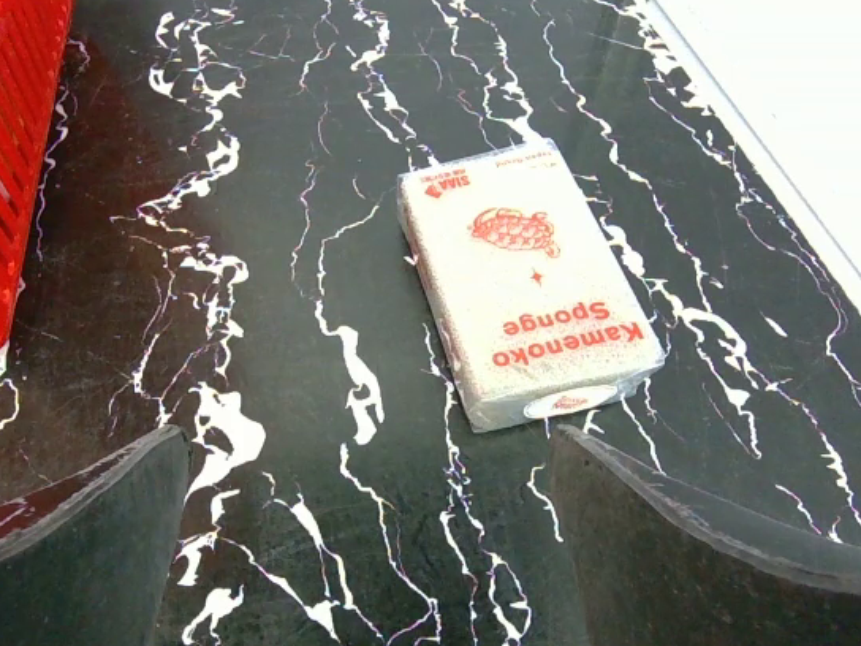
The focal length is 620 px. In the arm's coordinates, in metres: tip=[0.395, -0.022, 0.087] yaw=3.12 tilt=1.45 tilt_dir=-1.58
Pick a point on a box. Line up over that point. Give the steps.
Box: pixel (548, 336)
Spot straight below the gripper: (381, 541)
Error right in the picture ≈ 0.060 m
Error up in the picture ≈ 0.062 m
Picture right, in the arm's axes = (cos(yaw), sin(yaw)) = (cos(3.12), sin(3.12)) = (-1.000, 0.022)
Picture up, in the arm's axes = (-sin(yaw), cos(yaw)) = (-0.022, -1.000)
Move = error right × picture right + error up × picture up = 0.060 × (-1.000, 0.022) + 0.062 × (-0.022, -1.000) = (-0.061, -0.061) m
Goal = tip + move = (0.395, -0.022) + (-0.061, -0.061) = (0.334, -0.083) m
Distance to move = √((-0.061)² + (-0.061)²) = 0.086 m
Lined up before the move (within 0.02 m)? 0.086 ≥ 0.02, so no
